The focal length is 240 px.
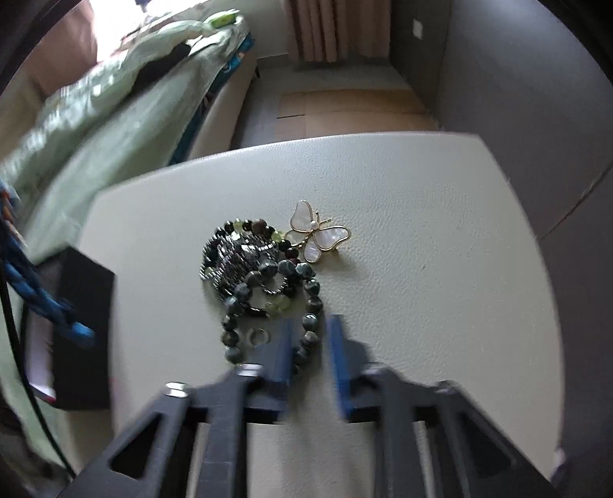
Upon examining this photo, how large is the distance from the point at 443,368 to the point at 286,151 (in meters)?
0.186

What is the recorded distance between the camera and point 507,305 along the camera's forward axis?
0.106 m

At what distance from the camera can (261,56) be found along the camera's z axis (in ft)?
3.756

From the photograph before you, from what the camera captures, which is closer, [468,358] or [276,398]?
[276,398]

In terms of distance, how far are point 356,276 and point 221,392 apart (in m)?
0.094

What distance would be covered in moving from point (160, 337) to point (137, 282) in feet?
0.169

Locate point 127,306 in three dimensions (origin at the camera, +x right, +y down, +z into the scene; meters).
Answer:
(-0.136, 0.041, 0.142)

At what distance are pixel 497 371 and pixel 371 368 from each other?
0.297 feet

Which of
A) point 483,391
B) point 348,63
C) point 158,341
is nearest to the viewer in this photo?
point 483,391

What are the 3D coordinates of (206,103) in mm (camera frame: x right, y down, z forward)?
(-287, -422, 565)

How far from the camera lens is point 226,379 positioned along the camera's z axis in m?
0.069

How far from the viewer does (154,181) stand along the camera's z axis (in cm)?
19.9

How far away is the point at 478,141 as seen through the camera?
0.546ft

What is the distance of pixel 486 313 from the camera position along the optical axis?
0.355 feet

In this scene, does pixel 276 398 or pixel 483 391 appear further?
pixel 483 391

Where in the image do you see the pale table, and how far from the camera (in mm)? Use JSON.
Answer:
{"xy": [442, 287], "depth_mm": 121}

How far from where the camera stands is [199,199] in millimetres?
176

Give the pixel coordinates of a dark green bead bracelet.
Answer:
(311, 290)

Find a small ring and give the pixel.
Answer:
(257, 338)

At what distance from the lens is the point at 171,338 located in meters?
0.128
